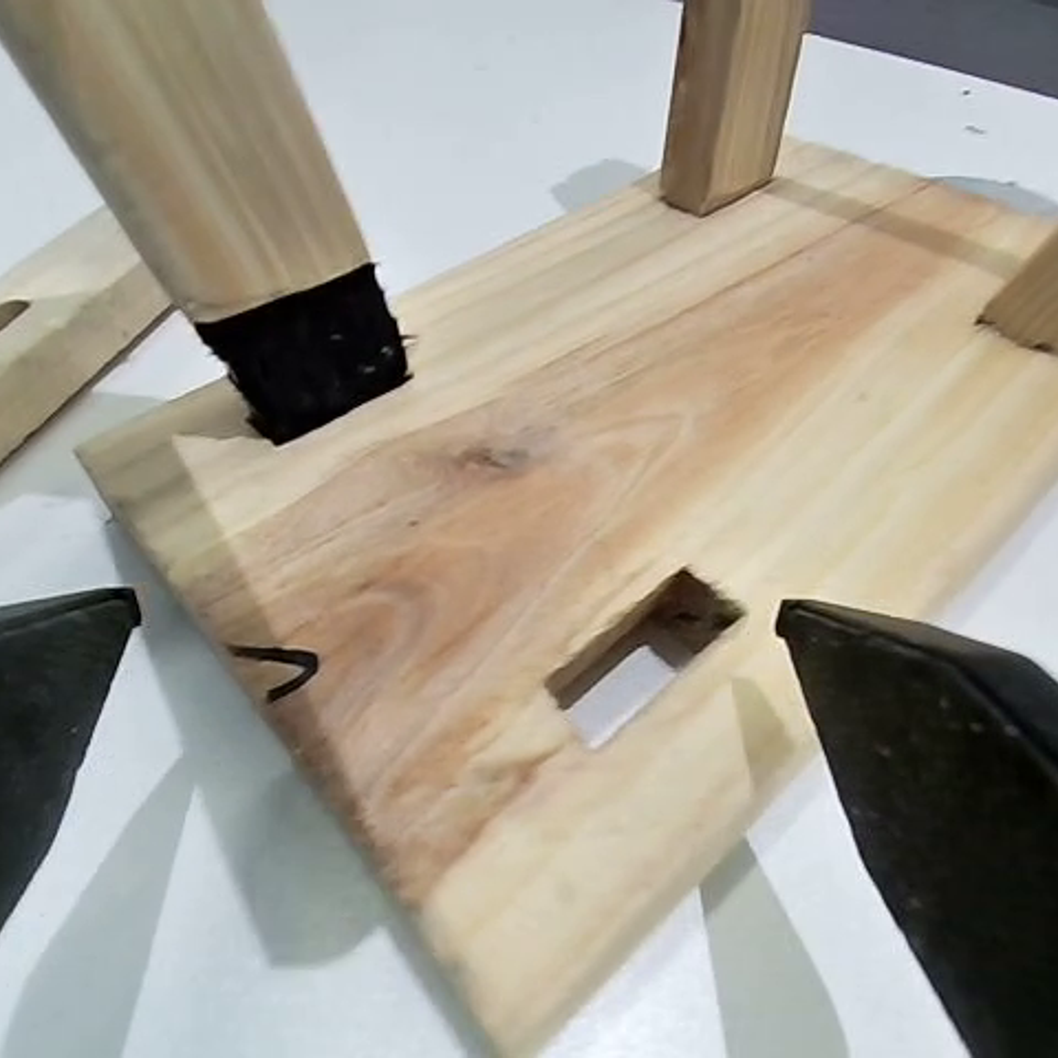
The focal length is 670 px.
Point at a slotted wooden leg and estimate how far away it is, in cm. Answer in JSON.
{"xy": [739, 45], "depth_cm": 18.3}
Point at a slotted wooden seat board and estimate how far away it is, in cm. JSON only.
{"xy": [759, 397], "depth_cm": 15.6}
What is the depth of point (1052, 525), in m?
0.146
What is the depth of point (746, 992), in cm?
10.0
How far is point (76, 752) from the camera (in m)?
0.085
